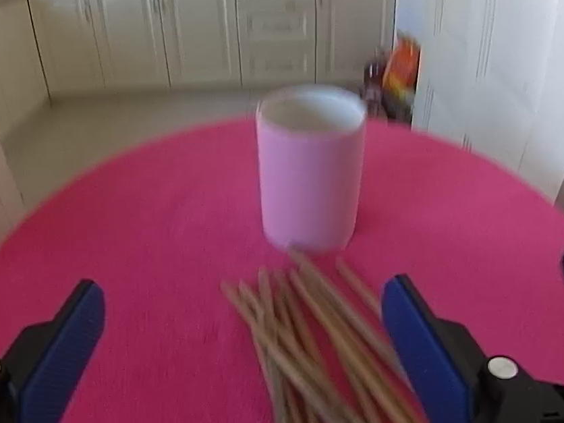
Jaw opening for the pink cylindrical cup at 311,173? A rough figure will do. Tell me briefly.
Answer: That'd be about 74 mm.
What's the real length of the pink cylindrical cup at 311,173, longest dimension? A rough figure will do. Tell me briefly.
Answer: close to 122 mm
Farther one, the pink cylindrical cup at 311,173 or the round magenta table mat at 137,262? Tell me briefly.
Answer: The round magenta table mat lies farther out.
